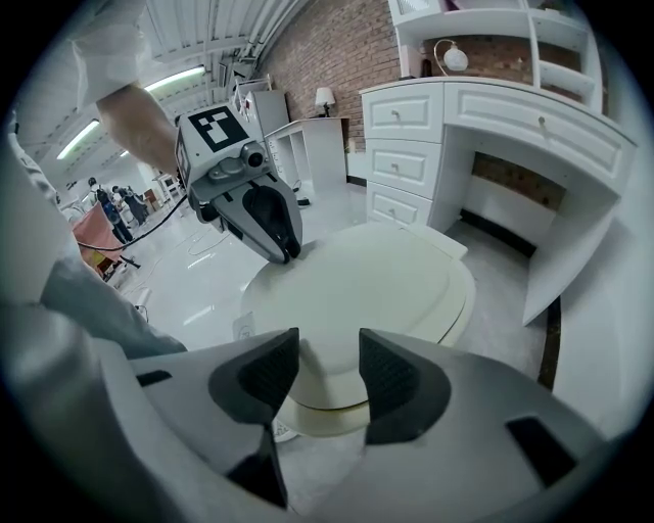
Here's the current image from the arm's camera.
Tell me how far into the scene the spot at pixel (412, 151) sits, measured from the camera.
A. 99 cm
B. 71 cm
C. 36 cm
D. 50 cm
D.

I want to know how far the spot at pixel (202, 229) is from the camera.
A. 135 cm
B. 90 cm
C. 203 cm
A.

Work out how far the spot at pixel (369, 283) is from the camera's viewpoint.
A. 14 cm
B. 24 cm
A.

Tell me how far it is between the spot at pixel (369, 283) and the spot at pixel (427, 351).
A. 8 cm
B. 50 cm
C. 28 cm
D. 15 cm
A.

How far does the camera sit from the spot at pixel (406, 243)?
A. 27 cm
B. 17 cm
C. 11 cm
B.

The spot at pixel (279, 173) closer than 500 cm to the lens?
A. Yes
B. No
A.

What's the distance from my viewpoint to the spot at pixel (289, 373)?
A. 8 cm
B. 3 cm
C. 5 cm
A.

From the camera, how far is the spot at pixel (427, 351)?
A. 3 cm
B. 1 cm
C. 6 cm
C.

